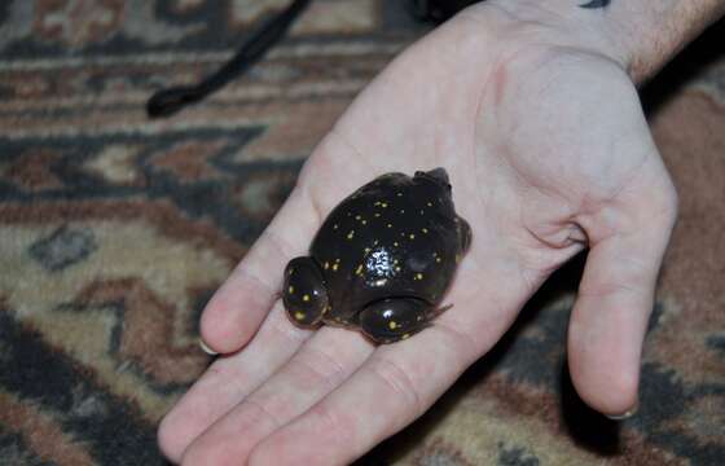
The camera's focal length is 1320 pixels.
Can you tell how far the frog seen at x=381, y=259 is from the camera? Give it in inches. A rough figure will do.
The distance from the camera to the frog seen at x=381, y=259 is 15 in.

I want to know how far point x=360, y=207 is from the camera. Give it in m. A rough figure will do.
Seen from the camera, point x=360, y=207 lies at a depth of 0.40 m.

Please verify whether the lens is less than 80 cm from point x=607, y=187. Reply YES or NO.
YES

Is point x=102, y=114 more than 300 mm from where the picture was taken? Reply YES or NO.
YES

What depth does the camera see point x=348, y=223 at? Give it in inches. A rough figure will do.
The camera sees point x=348, y=223 at a depth of 16 in.

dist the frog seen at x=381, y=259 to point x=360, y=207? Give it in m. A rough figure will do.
The segment joining the frog seen at x=381, y=259 and point x=360, y=207 has a length of 0.02 m.

